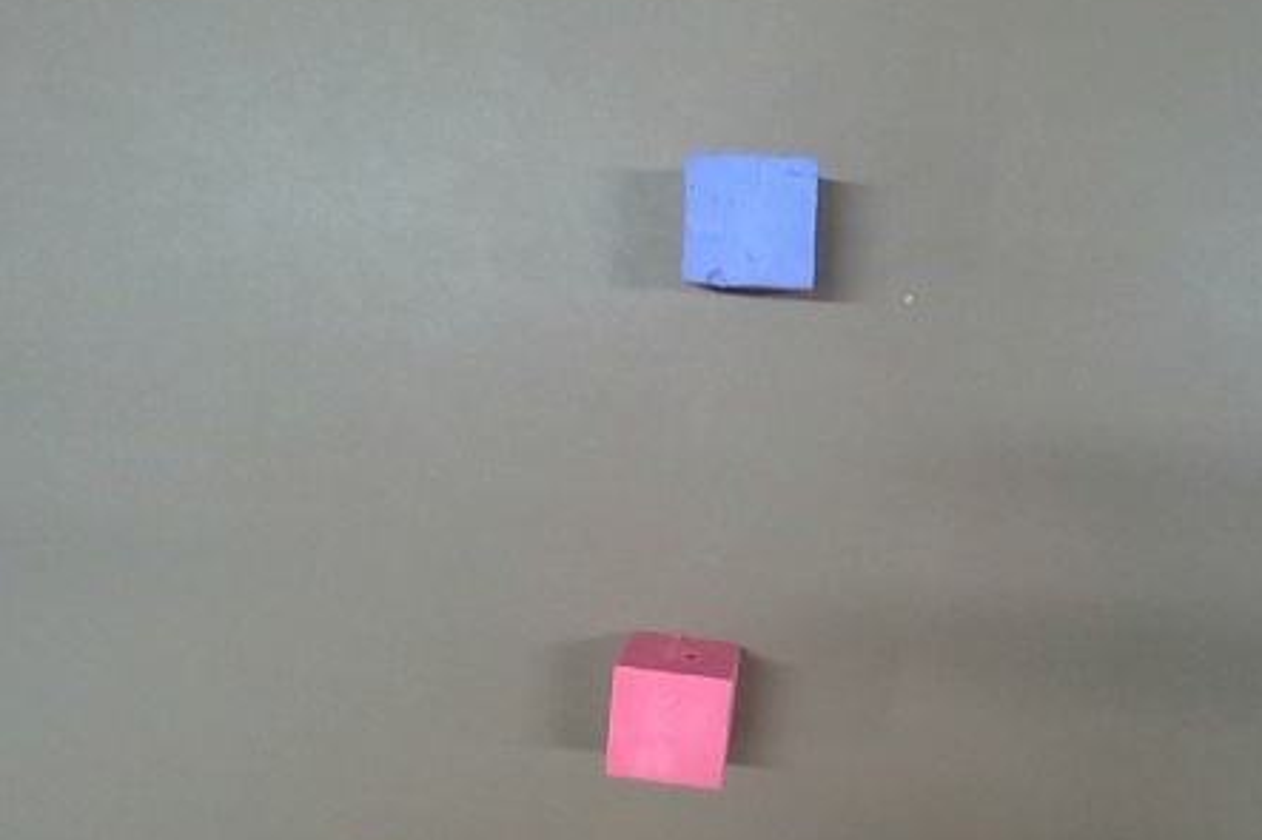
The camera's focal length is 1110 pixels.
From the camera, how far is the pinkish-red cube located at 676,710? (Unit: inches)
22 in
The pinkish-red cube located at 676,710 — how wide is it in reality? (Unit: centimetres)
6 cm
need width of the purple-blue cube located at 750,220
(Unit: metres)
0.06 m
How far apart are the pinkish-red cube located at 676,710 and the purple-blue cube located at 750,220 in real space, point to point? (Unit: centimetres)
24 cm
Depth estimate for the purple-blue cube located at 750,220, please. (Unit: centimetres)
51 cm
